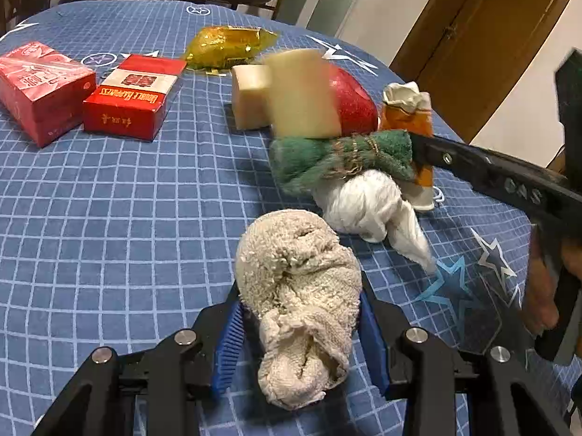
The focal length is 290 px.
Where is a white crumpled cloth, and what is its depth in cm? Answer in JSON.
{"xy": [370, 198], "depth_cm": 13.6}
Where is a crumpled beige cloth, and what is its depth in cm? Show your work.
Pixel: (299, 278)
Edge pixels: (254, 316), (359, 294)
Span in pixels = √((359 - 254)² + (316 - 294)²) = 107 px
Actual span ≈ 3.6 cm
Distance from the camera = focal length × actual span / span in pixels = 290 × 3.6 / 107 = 9.8 cm
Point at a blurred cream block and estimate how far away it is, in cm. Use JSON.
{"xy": [301, 92], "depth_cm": 13.1}
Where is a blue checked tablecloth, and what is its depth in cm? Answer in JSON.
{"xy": [64, 208], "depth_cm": 10.4}
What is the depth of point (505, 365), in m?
0.06
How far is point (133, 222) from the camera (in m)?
0.12
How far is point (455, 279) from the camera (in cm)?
17.7
